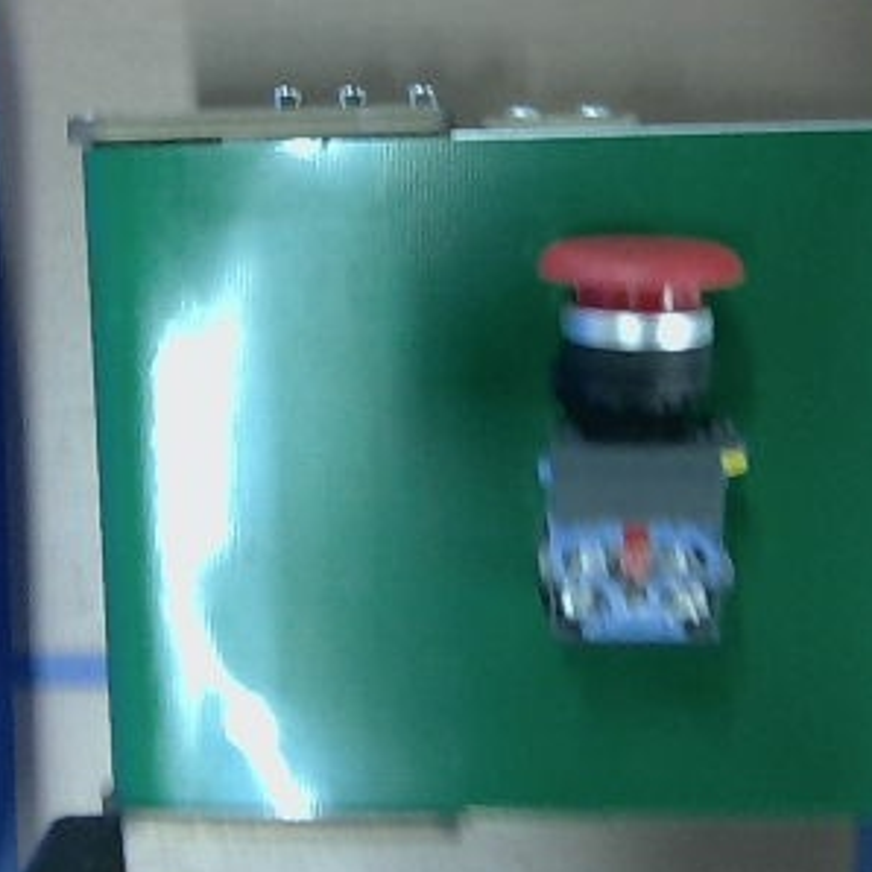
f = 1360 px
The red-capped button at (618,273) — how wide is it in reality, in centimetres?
Just about 1.5 centimetres.
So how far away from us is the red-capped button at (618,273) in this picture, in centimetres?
Looks like 27.4 centimetres.
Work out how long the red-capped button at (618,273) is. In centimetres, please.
Maybe 4.2 centimetres.
